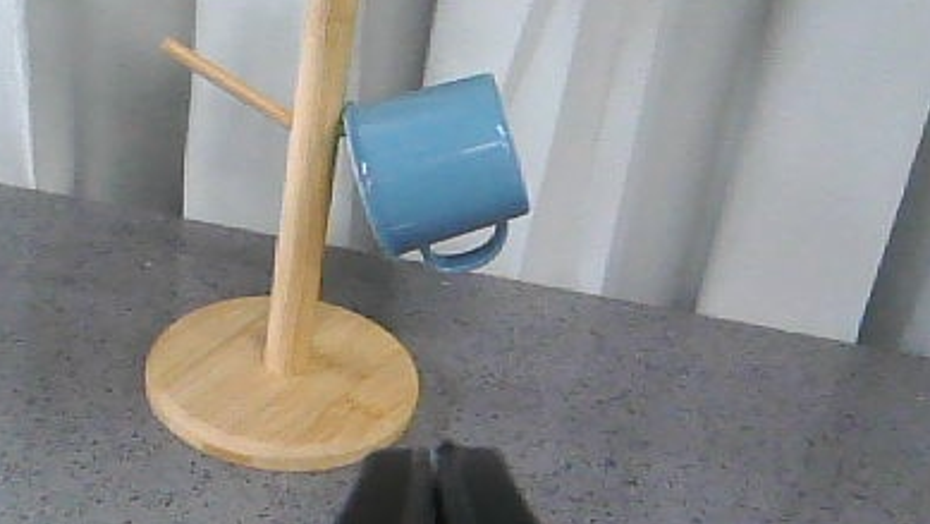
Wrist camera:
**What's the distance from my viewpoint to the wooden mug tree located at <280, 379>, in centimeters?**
55.6 cm.

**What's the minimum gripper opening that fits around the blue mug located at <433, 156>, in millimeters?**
68 mm.

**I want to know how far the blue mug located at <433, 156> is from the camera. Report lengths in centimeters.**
48.9 cm.

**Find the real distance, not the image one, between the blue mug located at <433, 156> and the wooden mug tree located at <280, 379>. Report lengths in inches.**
5.6 in.

